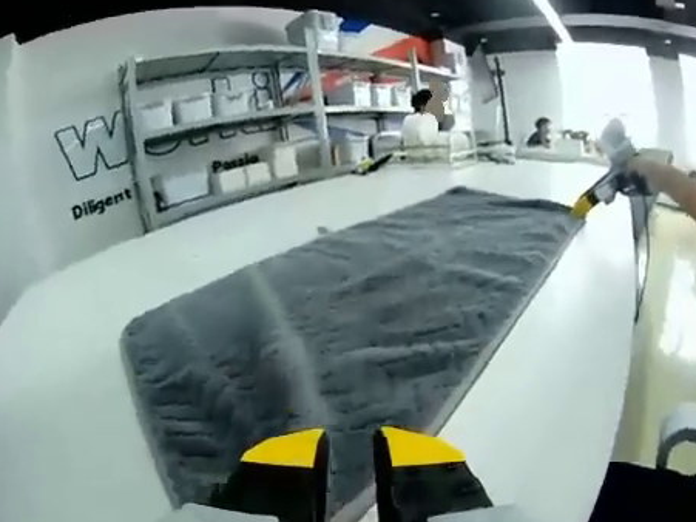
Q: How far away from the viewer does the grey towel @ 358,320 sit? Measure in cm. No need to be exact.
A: 27 centimetres
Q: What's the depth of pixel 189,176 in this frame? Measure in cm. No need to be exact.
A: 225 centimetres
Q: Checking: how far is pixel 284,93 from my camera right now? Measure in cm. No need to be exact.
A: 299 centimetres
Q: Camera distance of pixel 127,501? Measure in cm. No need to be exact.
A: 11 centimetres
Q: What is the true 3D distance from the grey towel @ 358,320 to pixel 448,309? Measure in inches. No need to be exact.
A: 3 inches
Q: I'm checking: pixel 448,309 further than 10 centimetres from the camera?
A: yes
